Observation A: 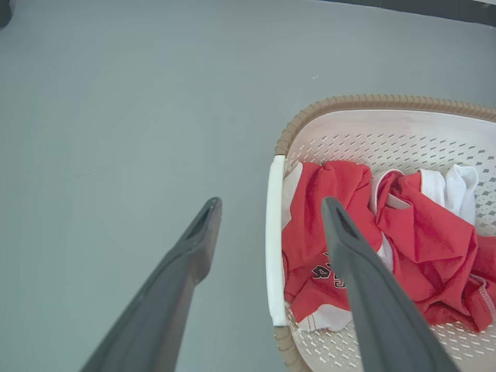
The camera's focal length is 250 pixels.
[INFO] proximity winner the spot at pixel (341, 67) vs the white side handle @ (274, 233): the white side handle @ (274, 233)
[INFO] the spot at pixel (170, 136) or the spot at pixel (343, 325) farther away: the spot at pixel (170, 136)
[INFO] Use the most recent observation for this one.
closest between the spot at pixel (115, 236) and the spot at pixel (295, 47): the spot at pixel (115, 236)
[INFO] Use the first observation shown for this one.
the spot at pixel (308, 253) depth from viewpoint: 241 mm
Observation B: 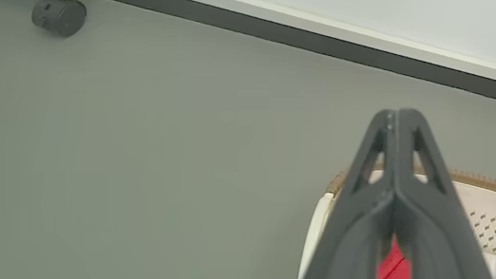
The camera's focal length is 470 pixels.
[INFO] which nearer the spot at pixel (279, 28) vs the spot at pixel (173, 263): the spot at pixel (173, 263)
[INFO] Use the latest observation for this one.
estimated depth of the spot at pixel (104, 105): 655 mm
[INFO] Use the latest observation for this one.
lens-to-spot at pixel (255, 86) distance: 698 mm
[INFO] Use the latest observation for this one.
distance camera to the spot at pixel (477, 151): 648 mm
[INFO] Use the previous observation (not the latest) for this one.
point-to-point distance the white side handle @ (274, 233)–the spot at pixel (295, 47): 337 mm
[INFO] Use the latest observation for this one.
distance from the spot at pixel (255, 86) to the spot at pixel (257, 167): 141 mm
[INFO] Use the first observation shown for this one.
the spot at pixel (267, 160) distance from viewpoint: 334 mm
